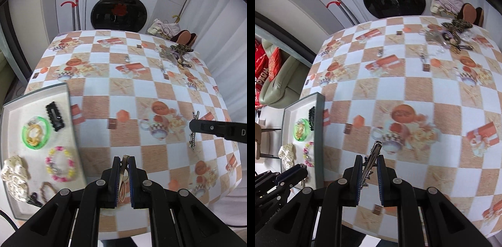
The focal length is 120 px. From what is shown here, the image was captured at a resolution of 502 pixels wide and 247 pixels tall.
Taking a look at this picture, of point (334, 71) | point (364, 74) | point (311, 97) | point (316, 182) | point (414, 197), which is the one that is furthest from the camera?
point (334, 71)

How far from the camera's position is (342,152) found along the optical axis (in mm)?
267

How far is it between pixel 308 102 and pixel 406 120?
31.8 cm

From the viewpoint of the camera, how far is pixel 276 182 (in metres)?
0.109

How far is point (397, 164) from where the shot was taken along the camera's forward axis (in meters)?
0.221

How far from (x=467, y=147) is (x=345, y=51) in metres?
0.461

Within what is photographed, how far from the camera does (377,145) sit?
0.129 m

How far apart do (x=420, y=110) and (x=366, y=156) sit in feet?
0.493

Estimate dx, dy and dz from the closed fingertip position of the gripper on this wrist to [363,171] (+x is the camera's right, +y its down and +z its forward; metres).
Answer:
(-0.008, 0.014, 0.003)

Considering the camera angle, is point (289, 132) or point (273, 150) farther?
point (273, 150)

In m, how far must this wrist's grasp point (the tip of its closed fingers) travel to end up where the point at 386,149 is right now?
0.112

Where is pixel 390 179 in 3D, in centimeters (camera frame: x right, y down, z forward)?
(1.0, 4.2, 8.2)

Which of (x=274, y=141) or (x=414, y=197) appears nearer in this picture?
(x=414, y=197)

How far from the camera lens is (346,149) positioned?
264 mm

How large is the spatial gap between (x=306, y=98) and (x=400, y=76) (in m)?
0.289

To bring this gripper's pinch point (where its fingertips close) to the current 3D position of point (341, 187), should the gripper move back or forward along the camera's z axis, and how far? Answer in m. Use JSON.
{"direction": "back", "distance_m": 0.058}

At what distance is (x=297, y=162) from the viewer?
0.995 feet

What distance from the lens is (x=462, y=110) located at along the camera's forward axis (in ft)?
0.660

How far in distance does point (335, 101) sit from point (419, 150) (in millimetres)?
252

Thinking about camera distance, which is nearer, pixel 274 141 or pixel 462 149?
pixel 462 149

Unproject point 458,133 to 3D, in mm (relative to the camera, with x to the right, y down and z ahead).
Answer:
(161, 17, 196)

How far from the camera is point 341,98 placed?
0.997 feet

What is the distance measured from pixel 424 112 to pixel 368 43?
0.294 m

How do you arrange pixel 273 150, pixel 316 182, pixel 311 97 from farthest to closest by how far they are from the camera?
1. pixel 273 150
2. pixel 311 97
3. pixel 316 182

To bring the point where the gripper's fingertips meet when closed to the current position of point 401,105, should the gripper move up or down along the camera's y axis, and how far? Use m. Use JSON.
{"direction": "up", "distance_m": 0.083}

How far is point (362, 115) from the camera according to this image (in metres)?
0.271

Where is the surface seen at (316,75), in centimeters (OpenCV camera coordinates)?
(-23.3, -19.0, 37.7)
